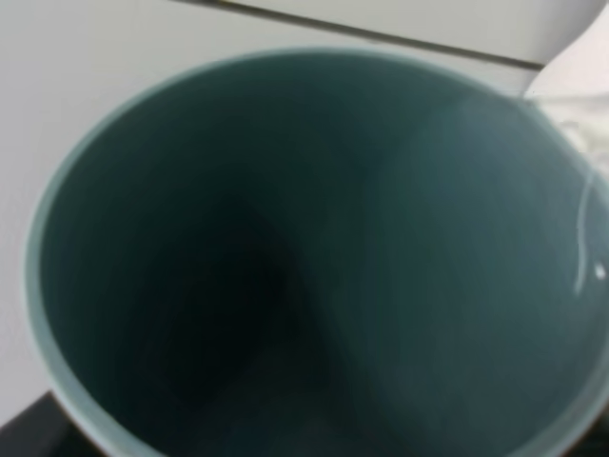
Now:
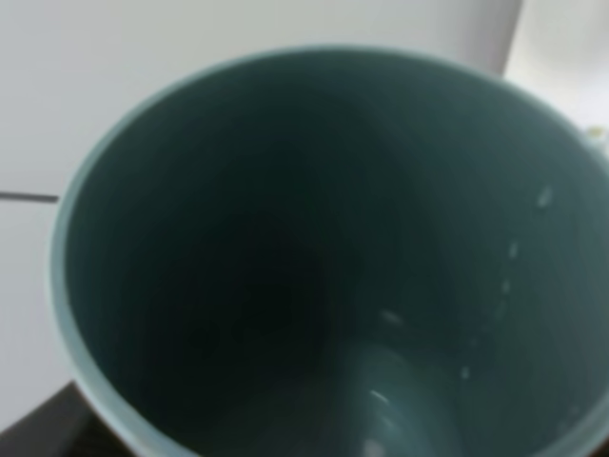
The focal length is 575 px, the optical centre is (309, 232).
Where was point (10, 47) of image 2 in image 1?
out of view
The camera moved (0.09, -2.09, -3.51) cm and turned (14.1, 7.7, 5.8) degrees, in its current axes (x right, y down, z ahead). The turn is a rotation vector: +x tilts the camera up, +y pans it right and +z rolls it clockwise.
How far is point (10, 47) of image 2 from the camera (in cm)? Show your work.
Match in image 1: out of view, so can't triangulate
Depth by eye ~ 39.0 cm
